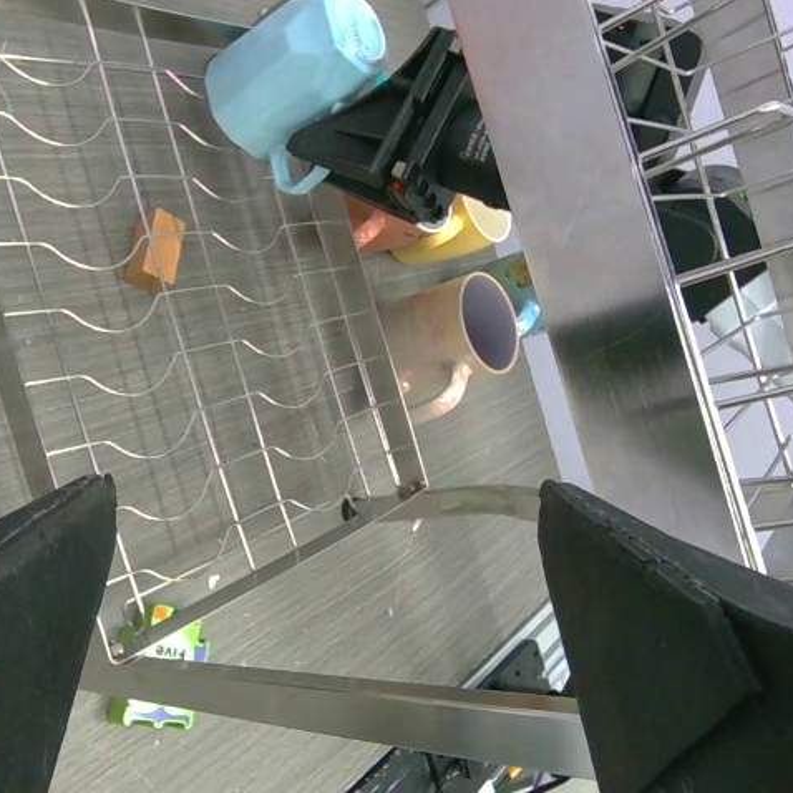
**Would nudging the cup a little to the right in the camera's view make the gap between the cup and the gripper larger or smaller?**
larger

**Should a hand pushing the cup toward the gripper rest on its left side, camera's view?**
no

